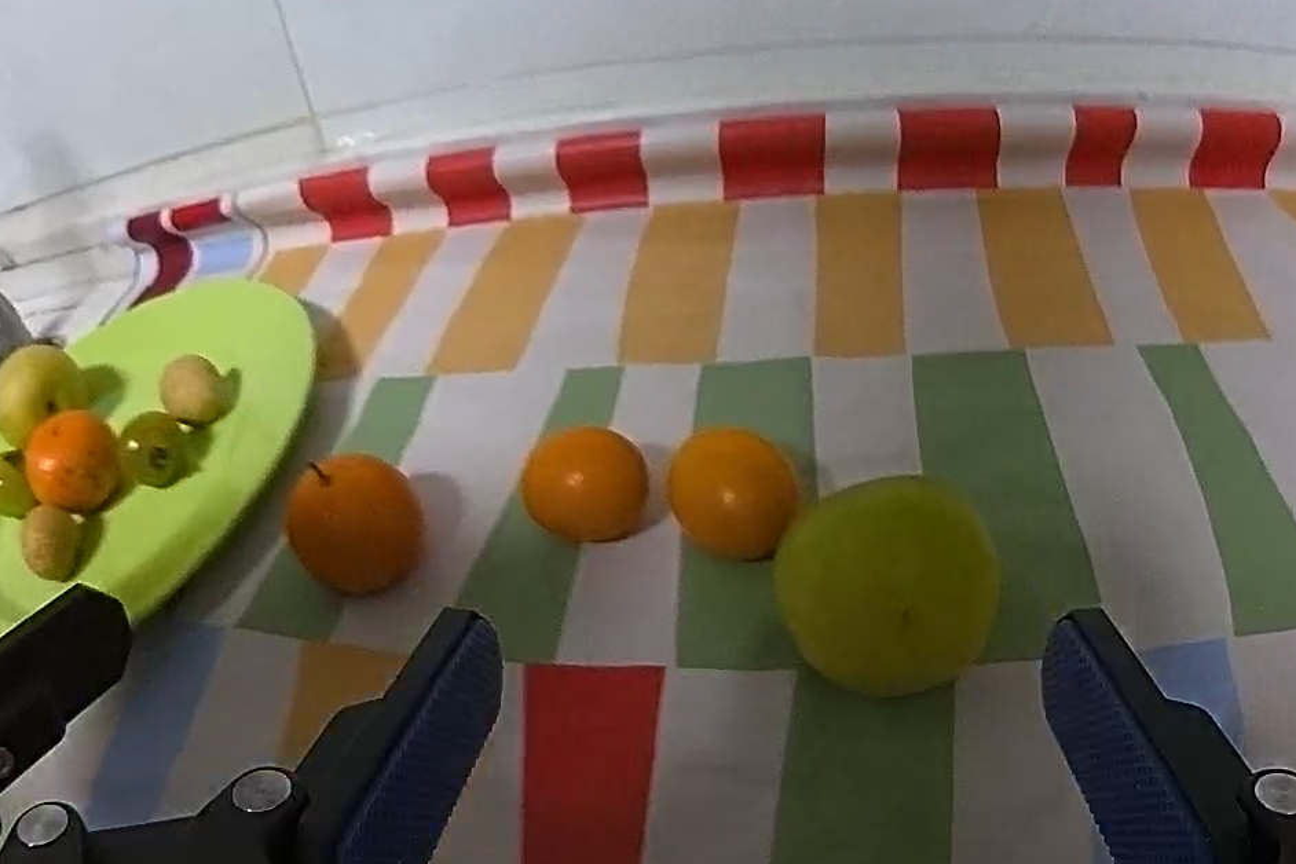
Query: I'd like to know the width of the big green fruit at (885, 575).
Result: 0.05 meters
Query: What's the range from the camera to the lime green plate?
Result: 0.24 meters
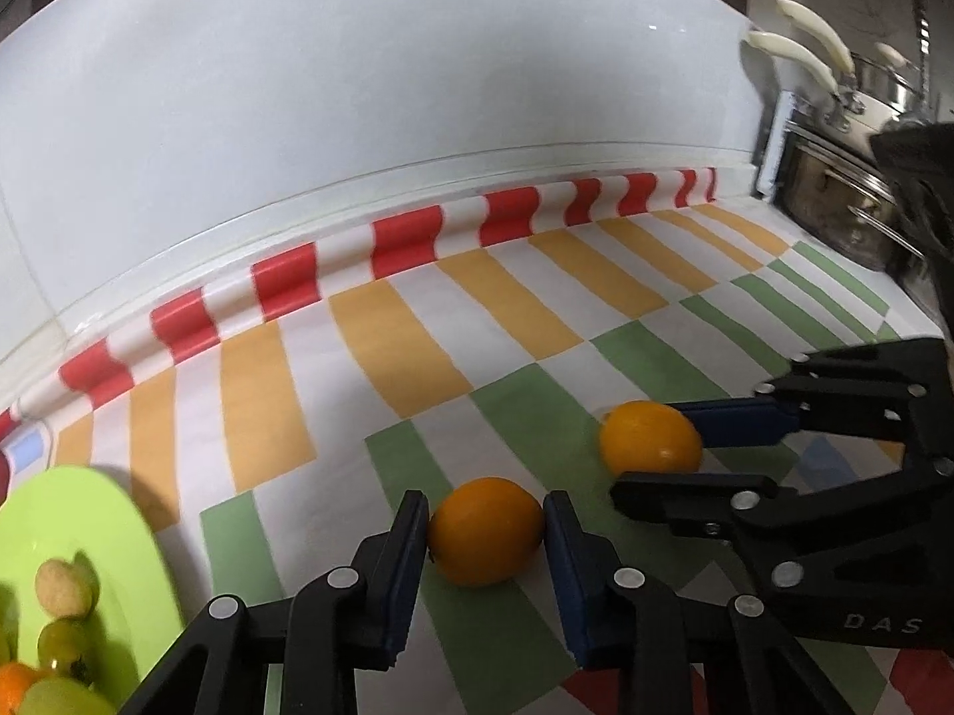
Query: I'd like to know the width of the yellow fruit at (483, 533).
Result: 0.03 meters
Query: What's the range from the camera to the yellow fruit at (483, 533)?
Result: 0.10 meters
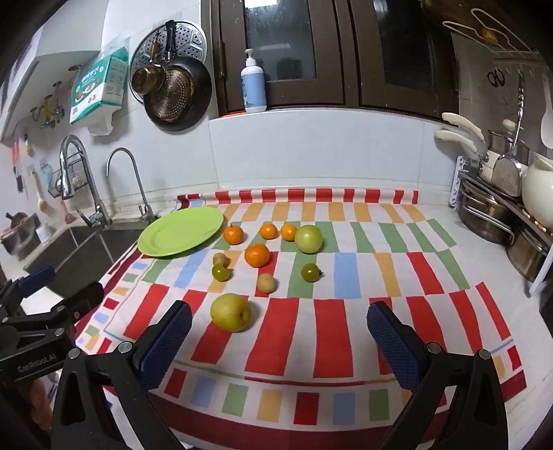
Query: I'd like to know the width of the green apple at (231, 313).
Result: 0.05 meters
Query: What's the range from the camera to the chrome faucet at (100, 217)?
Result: 0.59 meters
